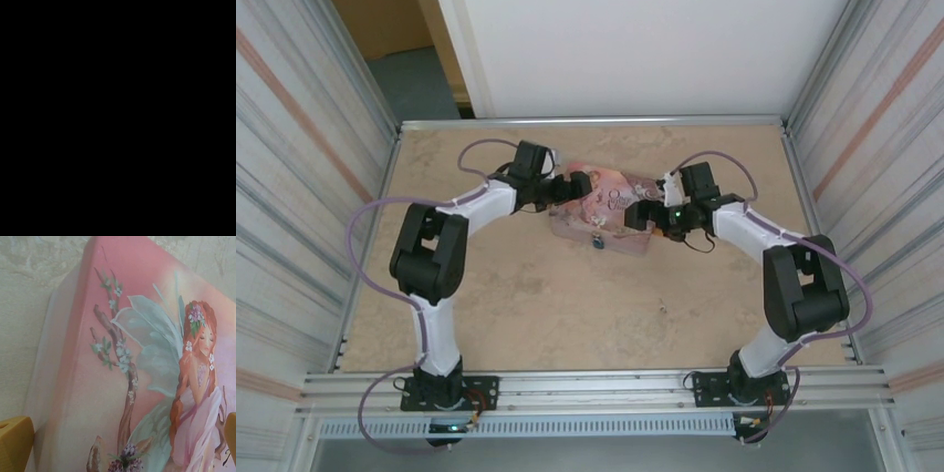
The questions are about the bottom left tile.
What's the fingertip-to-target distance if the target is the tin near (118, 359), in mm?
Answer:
37 millimeters
